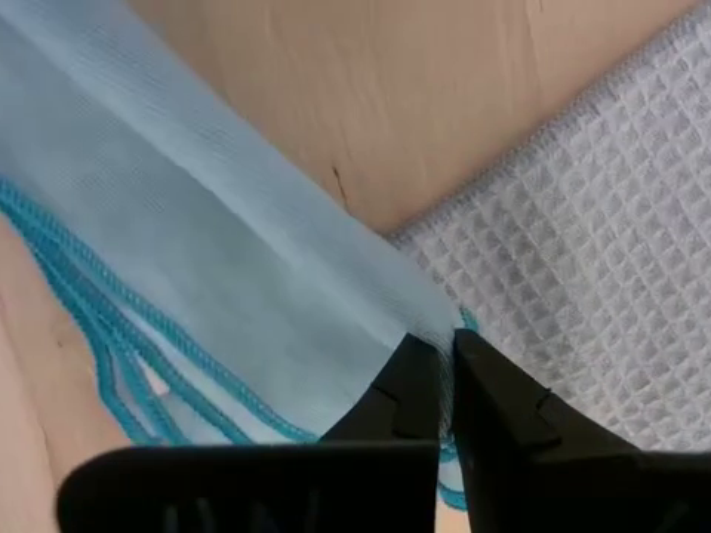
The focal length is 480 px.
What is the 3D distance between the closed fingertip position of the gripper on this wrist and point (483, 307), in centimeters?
4.0

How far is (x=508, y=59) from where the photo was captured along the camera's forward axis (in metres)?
0.135

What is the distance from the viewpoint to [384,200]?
5.70 inches

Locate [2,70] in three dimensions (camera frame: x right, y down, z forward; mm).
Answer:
(-101, -56, 149)

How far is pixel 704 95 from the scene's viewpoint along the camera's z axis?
0.126 m

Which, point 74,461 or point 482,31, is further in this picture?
point 74,461

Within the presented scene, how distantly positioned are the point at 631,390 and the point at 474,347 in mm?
85

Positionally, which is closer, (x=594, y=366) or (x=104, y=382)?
(x=594, y=366)

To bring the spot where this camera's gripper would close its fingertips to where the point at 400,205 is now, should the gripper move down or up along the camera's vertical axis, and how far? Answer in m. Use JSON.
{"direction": "up", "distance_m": 0.039}

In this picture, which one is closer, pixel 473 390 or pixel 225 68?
pixel 473 390

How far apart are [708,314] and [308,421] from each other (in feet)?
0.427

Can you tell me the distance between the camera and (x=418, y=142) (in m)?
0.141

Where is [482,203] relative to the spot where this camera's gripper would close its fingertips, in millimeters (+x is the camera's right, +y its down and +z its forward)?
(15, -39, 30)

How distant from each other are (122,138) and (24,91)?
0.099ft

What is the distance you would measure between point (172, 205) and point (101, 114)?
32 millimetres

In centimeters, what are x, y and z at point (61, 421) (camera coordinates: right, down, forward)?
(-9.7, 5.1, 16.8)

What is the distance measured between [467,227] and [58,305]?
0.131 meters

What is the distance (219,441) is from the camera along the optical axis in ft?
0.535

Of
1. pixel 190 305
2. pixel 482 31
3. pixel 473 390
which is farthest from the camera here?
pixel 190 305

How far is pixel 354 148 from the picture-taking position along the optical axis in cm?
14.3

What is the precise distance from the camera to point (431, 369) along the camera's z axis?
0.081m

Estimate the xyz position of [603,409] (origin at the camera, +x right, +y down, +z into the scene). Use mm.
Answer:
(78, 45, 143)

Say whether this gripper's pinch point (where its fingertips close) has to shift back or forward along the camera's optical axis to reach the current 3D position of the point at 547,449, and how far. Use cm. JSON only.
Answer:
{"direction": "back", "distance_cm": 5.3}

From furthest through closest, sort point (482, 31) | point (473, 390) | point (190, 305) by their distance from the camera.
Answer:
1. point (190, 305)
2. point (482, 31)
3. point (473, 390)

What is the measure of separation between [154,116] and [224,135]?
0.021m

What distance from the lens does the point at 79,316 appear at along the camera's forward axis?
161 mm

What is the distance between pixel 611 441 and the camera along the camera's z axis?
5.5 centimetres
